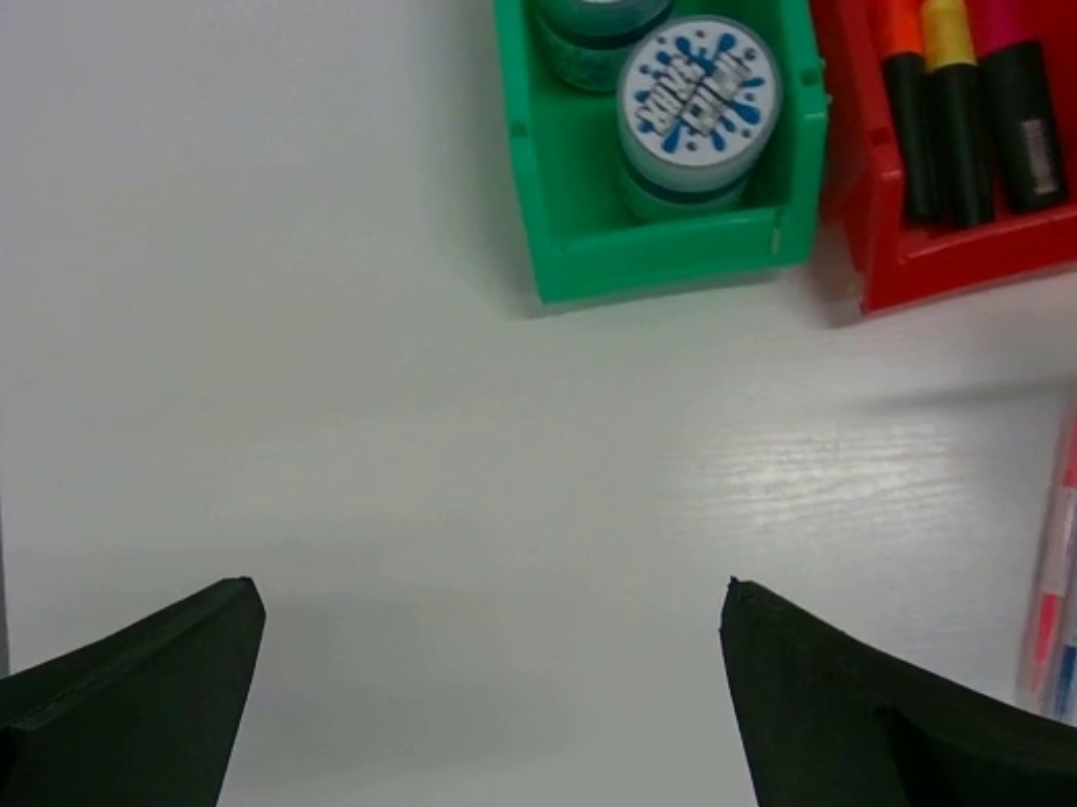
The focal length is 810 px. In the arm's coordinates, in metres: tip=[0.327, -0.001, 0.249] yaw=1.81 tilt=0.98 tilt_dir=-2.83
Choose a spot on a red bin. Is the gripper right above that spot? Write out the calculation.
Red bin: at (1007, 259)
Going straight down, the gripper lands at: (556, 586)
Gap right in the image ≈ 0.195 m
Gap up in the image ≈ 0.136 m
Image right, in the arm's axes = (cos(yaw), sin(yaw)) = (cos(1.81), sin(1.81)) = (-0.237, 0.972)
Image up, in the arm's axes = (-sin(yaw), cos(yaw)) = (-0.972, -0.237)
Move = gap right × image right + gap up × image up = 0.195 × (-0.237, 0.972) + 0.136 × (-0.972, -0.237) = (-0.178, 0.157) m
Goal = tip + move = (0.327, -0.001) + (-0.178, 0.157) = (0.149, 0.156) m
Distance to move = √((-0.178)² + 0.157²) = 0.237 m
Lined up (within 0.02 m)? 0.237 ≥ 0.02, so no
